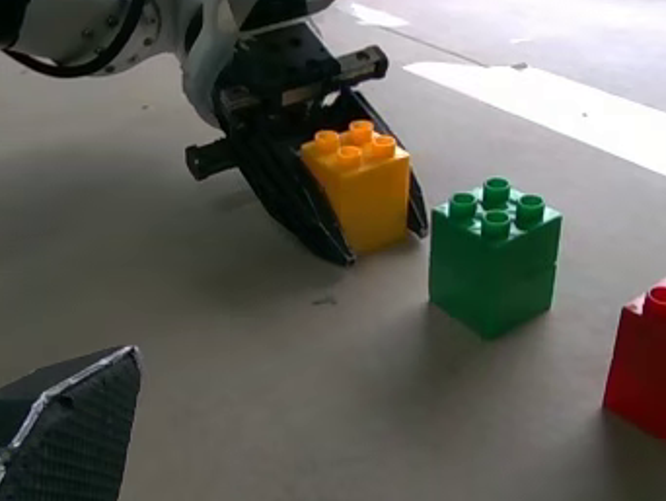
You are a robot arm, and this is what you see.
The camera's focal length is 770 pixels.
closest between the red cube near column 647, row 367 and point column 263, row 51: the red cube near column 647, row 367
point column 591, row 478 distance from lens: 20.6 centimetres
distance between the red cube near column 647, row 367 and point column 92, row 41: 27.8 centimetres
point column 160, row 30 depth value: 36.3 centimetres
est. distance point column 160, row 30 to point column 608, row 49: 29.5 centimetres
depth of point column 608, row 49: 49.9 centimetres
depth at point column 92, row 41: 35.6 centimetres
point column 322, row 297 vs point column 460, row 392 closest: point column 460, row 392
